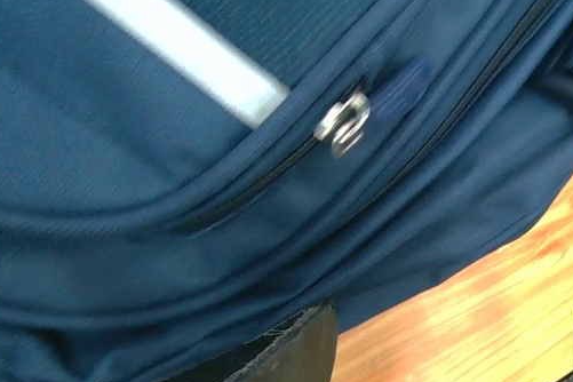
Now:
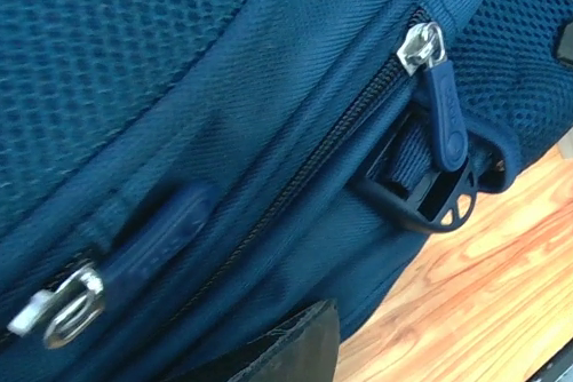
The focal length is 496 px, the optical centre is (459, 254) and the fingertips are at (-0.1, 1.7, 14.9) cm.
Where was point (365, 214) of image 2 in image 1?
[543, 112]
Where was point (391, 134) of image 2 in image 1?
[568, 36]
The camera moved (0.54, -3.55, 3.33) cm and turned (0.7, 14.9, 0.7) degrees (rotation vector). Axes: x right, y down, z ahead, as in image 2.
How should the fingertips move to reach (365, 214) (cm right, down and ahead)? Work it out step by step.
Match in image 1: (543, 112)
Lens distortion: small
Corrected for the turn = (543, 112) rotated by (-0.7, -14.9, -0.7) degrees = (411, 120)
Disparity in y = 120 - 214 = -94 px
Pixels from centre = 120 - 254 = -134 px
Depth = (focal length * move down - pixels from centre * move ahead) / disparity = (496 * (-3.55) - (-134) * 3.33) / (-94) = (-1760.8 - (-446.22)) / (-94) = -1314.58 / (-94) = 14.0 cm
Right of the camera = (x - centre x) * depth / focal length = (365 - 459) * 14.0 / 496 = -2.7 cm
Down from the camera = (y - centre y) * depth / focal length = (214 - 254) * 14.0 / 496 = -1.1 cm
From the fingertips = (right, down, depth) - fingertips = (-2.7, -1.1, 14.0) - (-0.1, 1.7, 14.9) = (-2.6, -2.8, -0.9) cm
Is that point where the fingertips would close? no
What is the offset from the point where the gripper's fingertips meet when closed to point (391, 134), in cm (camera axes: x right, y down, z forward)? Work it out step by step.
Match in image 1: (568, 36)
Lens distortion: small
Corrected for the turn = (568, 36) rotated by (-0.7, -14.9, -0.7) degrees = (435, 47)
Disparity in y = 47 - 134 = -87 px
Pixels from centre = 47 - 254 = -207 px
Depth = (focal length * move down - pixels from centre * move ahead) / disparity = (496 * (-3.55) - (-207) * 3.33) / (-87) = (-1760.8 - (-689.31)) / (-87) = -1071.49 / (-87) = 12.3 cm
Right of the camera = (x - centre x) * depth / focal length = (391 - 459) * 12.3 / 496 = -1.7 cm
Down from the camera = (y - centre y) * depth / focal length = (134 - 254) * 12.3 / 496 = -3.0 cm
From the fingertips = (right, down, depth) - fingertips = (-1.7, -3.0, 12.3) - (-0.1, 1.7, 14.9) = (-1.6, -4.7, -2.6) cm
Is that point where the fingertips would close? no
